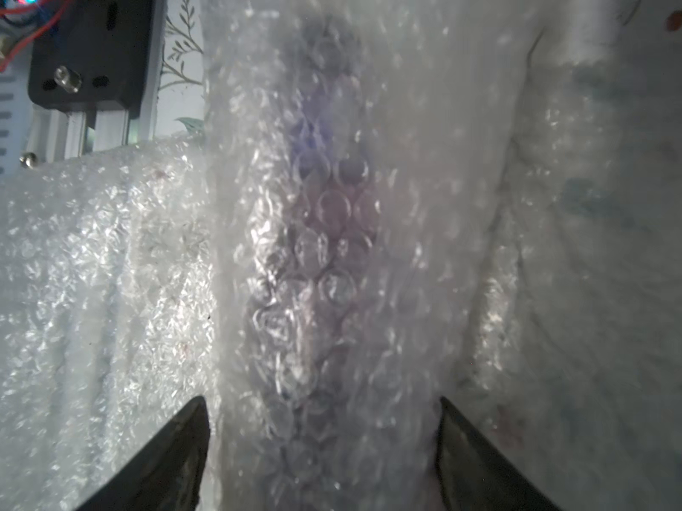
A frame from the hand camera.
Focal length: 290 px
For the spot at pixel x=634, y=177 and the spot at pixel x=130, y=46, which is farther from the camera? Use a full sentence.
Answer: Comparing the spot at pixel x=130, y=46 and the spot at pixel x=634, y=177, the more distant object is the spot at pixel x=130, y=46.
The spot at pixel x=651, y=373 or the spot at pixel x=437, y=413, farther from camera? Use a full sentence.
Answer: Between the spot at pixel x=651, y=373 and the spot at pixel x=437, y=413, the more distant from the lens is the spot at pixel x=651, y=373.
From where this photo was taken, how far away is the spot at pixel x=486, y=298? Use a full sentence.
Answer: The spot at pixel x=486, y=298 is at a depth of 12.2 centimetres.
